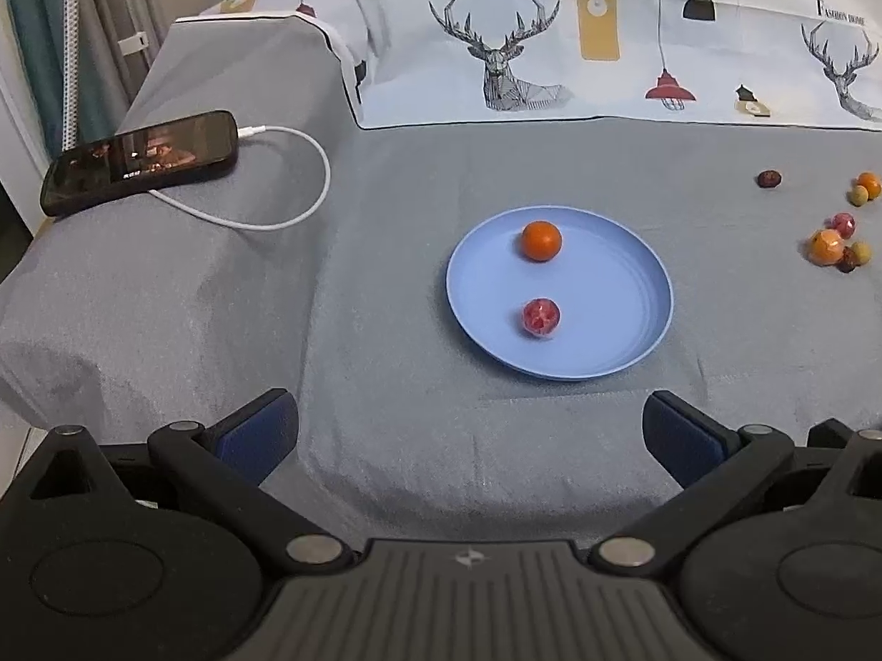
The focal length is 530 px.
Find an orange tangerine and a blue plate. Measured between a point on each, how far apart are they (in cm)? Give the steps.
Orange tangerine: pixel (542, 240), depth ≈ 49.3 cm
Blue plate: pixel (622, 281), depth ≈ 48.0 cm
Difference in the image plane ≈ 8.4 cm
Depth difference = 49.3 - 48.0 = 1.3 cm
Straight-line distance = sqrt(difference in the image plane^2 + depth difference^2) = sqrt(8.4^2 + 1.3^2) = 8.5 cm
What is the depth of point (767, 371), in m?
0.412
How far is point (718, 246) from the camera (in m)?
0.522
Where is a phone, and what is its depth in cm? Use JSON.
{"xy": [140, 160], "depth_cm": 33.5}
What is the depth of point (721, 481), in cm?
7.4
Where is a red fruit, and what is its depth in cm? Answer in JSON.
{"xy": [540, 317], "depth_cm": 43.0}
